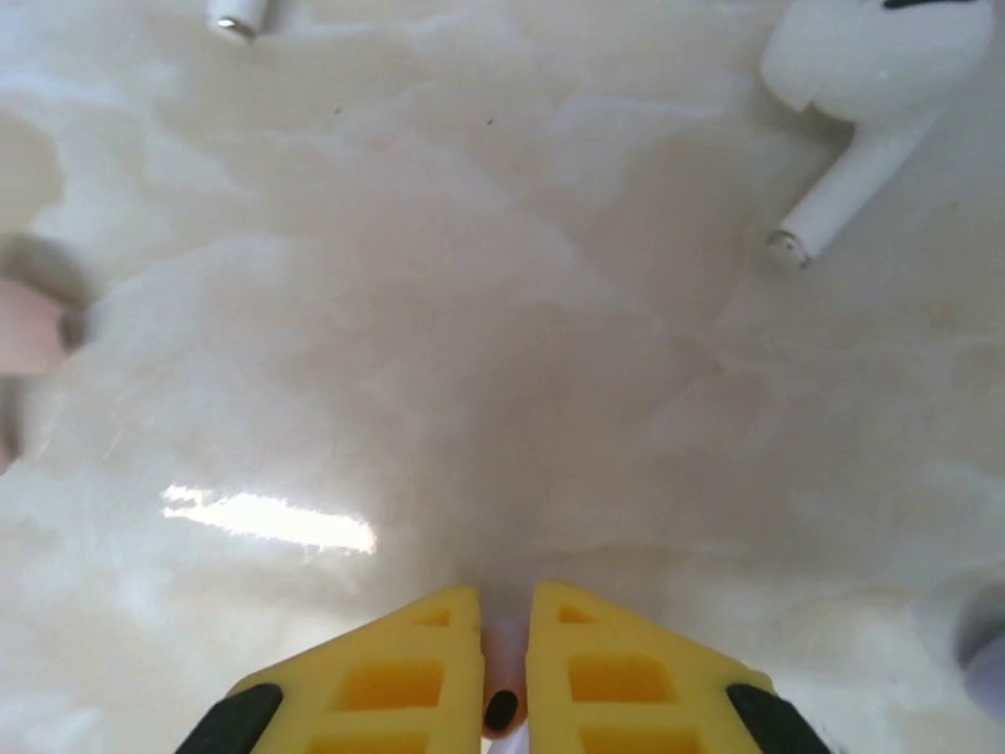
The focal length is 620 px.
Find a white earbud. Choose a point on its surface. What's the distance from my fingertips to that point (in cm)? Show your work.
Where the fingertips would meet: pixel (507, 617), depth: about 9.3 cm
White earbud: pixel (873, 63), depth: about 6.9 cm
Ahead = object depth - fingertip depth = 6.9 - 9.3 = -2.4 cm
Right of the fingertips: about 4.1 cm
Down from the fingertips: about -7.1 cm
Straight-line distance = sqrt(ahead^2 + right^2 + down^2) = sqrt((-2.4)^2 + 4.1^2 + (-7.1)^2) = 8.5 cm
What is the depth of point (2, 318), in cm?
8.2
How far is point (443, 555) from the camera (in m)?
0.10
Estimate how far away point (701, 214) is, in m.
0.09
